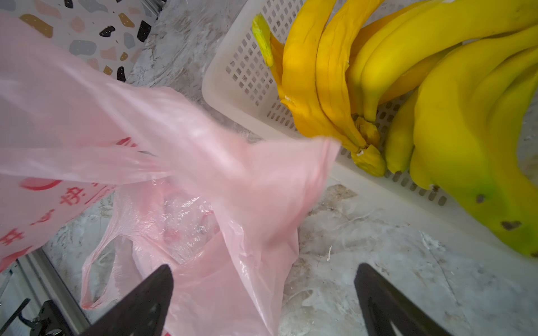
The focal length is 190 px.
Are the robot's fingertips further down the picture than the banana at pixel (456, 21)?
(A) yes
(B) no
A
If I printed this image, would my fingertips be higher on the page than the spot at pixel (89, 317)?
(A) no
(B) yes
B
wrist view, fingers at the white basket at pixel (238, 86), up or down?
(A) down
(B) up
B
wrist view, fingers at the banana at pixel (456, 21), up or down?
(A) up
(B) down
A
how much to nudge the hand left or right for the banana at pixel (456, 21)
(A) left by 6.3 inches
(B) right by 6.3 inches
B
